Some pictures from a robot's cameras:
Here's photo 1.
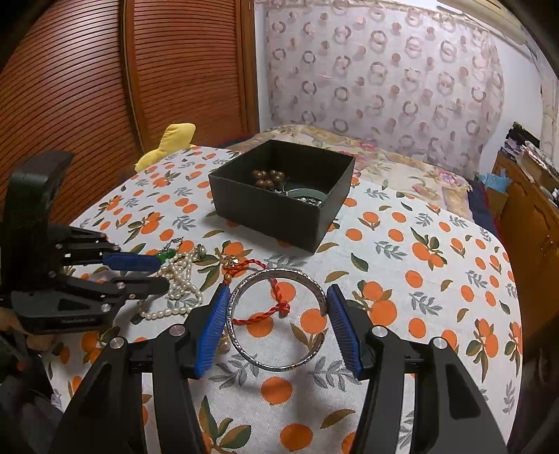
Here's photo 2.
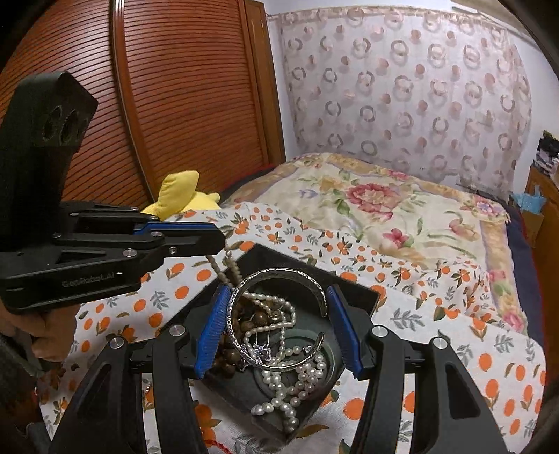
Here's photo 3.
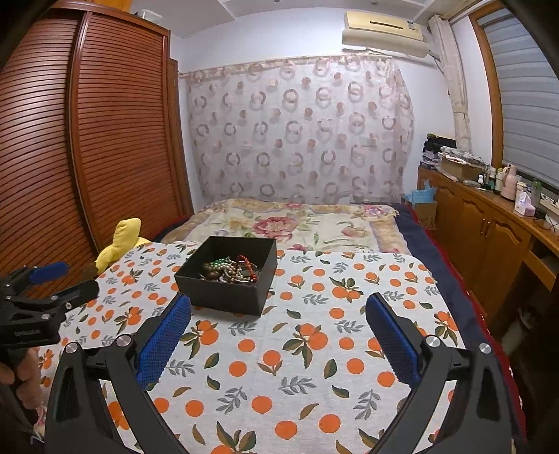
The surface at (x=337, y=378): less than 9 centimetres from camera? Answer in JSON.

{"result": false}

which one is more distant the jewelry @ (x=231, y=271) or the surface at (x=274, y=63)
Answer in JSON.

{"result": "surface at (x=274, y=63)"}

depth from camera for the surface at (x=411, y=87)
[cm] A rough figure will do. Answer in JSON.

{"result_cm": 146}

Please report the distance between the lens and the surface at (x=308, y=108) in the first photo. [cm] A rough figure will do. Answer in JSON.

{"result_cm": 185}

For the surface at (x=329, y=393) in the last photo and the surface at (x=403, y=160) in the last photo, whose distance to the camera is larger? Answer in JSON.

{"result": "surface at (x=403, y=160) in the last photo"}

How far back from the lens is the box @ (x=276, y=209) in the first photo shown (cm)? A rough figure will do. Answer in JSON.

{"result_cm": 20}

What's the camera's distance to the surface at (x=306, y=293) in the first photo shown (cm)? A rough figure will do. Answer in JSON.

{"result_cm": 18}

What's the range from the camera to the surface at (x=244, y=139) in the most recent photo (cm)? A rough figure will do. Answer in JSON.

{"result_cm": 201}

